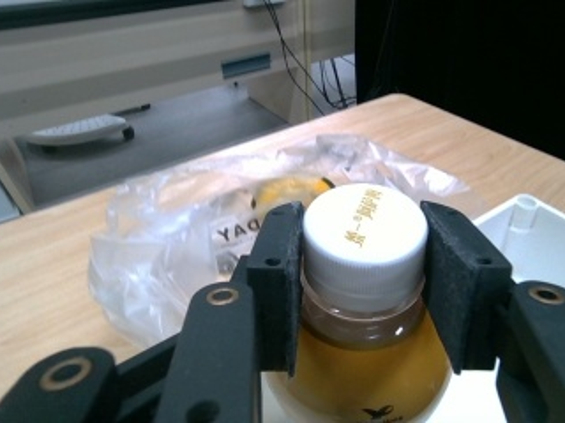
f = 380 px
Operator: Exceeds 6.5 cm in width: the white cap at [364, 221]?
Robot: no
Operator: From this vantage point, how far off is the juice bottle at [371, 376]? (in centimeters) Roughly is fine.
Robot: Depth: 9 cm.
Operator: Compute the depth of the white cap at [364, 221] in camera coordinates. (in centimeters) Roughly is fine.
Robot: About 9 cm.
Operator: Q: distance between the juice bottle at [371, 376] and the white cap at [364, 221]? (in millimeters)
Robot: Estimated: 37 mm.
